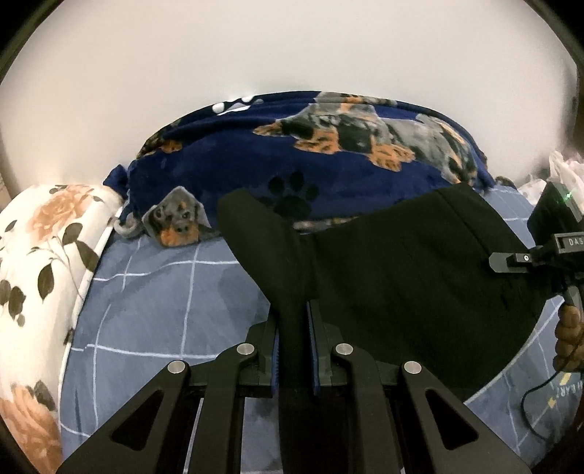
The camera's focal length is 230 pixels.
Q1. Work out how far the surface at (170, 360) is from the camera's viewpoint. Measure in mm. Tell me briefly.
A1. Roughly 192 millimeters from the viewpoint.

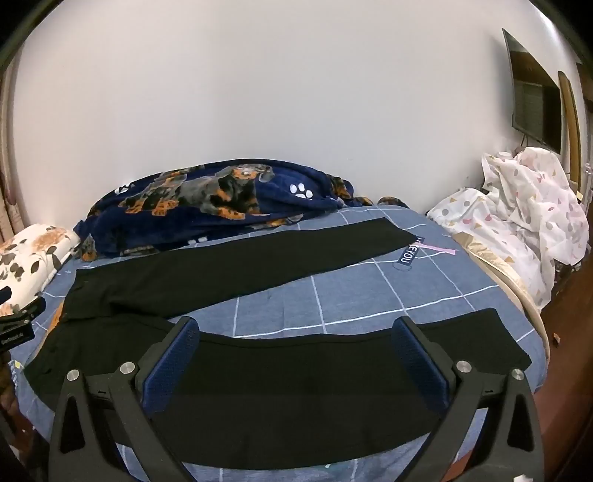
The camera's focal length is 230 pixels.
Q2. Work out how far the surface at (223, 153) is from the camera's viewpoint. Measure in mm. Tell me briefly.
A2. Roughly 612 millimeters from the viewpoint.

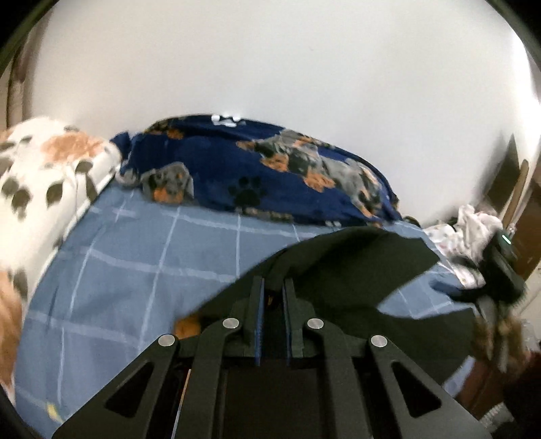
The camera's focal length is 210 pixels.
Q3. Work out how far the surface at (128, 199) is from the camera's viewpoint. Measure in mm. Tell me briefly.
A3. Roughly 358 millimeters from the viewpoint.

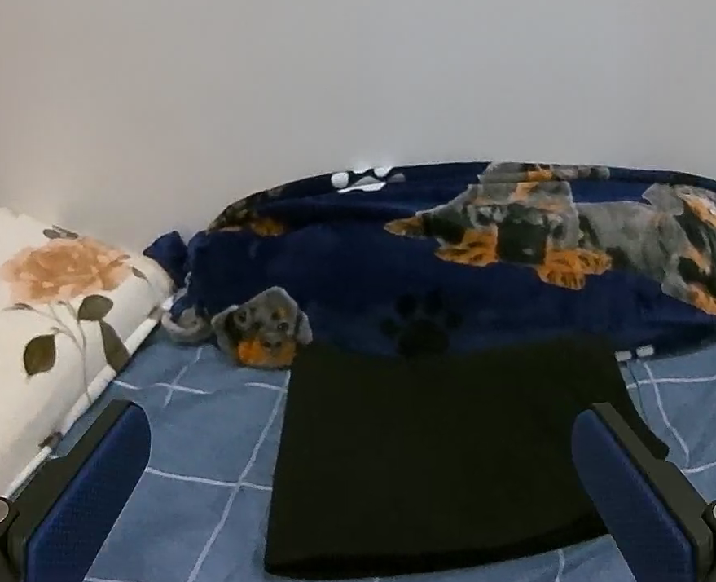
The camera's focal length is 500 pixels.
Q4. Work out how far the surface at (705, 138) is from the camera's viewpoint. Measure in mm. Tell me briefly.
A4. Roughly 543 millimeters from the viewpoint.

